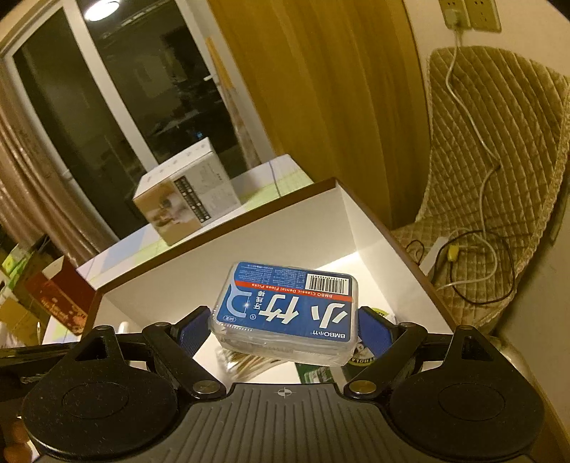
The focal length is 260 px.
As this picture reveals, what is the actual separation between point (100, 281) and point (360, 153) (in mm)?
776

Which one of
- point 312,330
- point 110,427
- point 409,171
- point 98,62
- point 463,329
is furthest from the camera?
point 98,62

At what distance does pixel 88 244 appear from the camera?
1410mm

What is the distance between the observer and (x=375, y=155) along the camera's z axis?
72.2cm

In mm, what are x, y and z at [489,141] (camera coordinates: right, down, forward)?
(453, -233, 423)

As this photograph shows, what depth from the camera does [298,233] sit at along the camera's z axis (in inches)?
12.01

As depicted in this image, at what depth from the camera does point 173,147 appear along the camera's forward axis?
1510mm

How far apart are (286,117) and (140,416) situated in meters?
0.658

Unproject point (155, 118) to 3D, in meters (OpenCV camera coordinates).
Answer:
(-0.789, -0.787, 1.361)

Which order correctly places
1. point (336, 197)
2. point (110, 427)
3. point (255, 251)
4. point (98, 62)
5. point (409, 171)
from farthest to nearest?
point (98, 62)
point (409, 171)
point (255, 251)
point (336, 197)
point (110, 427)

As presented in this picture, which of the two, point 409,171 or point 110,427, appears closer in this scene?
point 110,427

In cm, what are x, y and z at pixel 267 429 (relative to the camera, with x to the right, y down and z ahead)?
(-0.3, 3.6, 4.4)

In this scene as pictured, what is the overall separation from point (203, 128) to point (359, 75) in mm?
1204

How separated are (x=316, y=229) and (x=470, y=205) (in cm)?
52.9

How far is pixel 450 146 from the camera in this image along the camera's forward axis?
1.838 ft

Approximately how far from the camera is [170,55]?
1.150 metres

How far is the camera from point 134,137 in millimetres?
1354

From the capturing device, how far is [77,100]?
3.714 ft

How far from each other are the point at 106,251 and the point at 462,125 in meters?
1.012

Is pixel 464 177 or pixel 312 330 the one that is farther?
pixel 464 177

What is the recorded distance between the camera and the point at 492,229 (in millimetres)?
505

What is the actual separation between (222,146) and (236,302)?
1677 mm

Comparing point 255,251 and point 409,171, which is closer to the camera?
point 255,251
